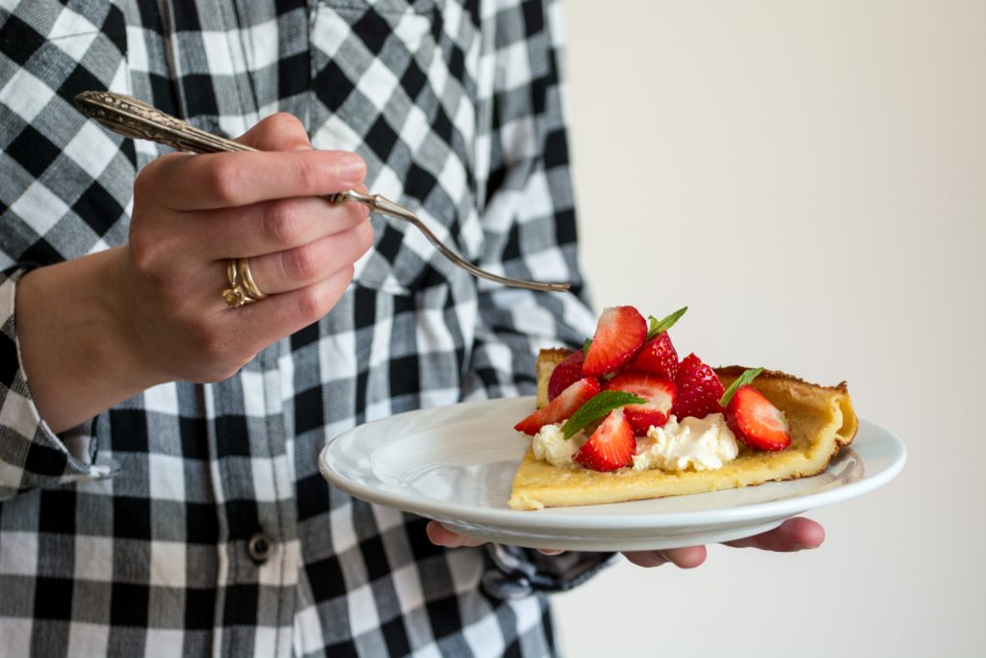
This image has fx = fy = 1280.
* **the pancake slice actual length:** 132 millimetres
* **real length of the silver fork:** 165 millimetres
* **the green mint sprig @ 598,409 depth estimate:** 498 millimetres
